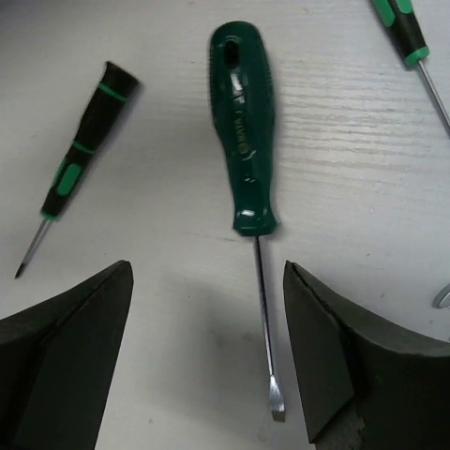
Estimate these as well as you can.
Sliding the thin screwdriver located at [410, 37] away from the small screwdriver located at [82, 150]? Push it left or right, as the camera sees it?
right
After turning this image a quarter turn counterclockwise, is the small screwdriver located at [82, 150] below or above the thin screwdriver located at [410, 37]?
below
